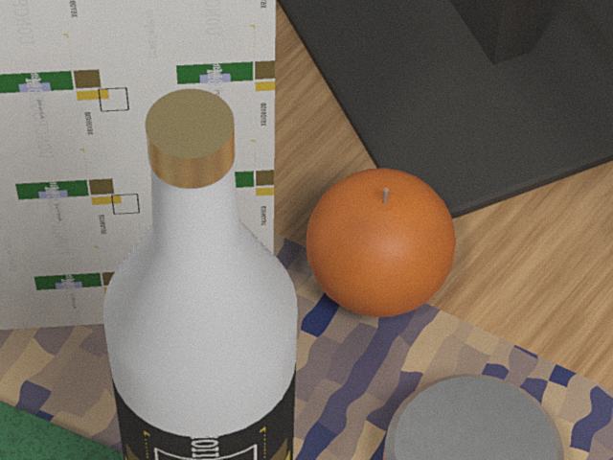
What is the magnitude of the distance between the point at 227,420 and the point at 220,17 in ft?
0.538

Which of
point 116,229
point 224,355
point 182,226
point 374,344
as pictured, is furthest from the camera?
point 374,344

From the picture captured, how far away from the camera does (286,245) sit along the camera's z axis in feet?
2.971

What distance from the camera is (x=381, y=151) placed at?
93.1 centimetres

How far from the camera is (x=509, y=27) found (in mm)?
947

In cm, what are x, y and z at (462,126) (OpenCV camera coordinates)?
(8.7, -5.7, 94.2)

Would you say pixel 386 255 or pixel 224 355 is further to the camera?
pixel 386 255

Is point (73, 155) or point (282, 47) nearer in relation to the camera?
point (73, 155)

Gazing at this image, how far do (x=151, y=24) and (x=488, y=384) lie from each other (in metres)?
0.254

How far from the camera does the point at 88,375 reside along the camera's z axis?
857 mm

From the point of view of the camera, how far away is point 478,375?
824mm

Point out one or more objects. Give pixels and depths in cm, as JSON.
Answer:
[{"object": "bottle", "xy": [200, 306], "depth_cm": 62.0}]

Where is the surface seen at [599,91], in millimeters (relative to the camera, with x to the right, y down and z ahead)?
(166, -79, 959)

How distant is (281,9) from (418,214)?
0.220 m

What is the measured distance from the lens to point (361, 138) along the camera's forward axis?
94.2cm

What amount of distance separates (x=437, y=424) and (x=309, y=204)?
16.9 centimetres

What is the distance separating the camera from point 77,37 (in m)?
0.694

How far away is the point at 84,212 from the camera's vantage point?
0.793 metres
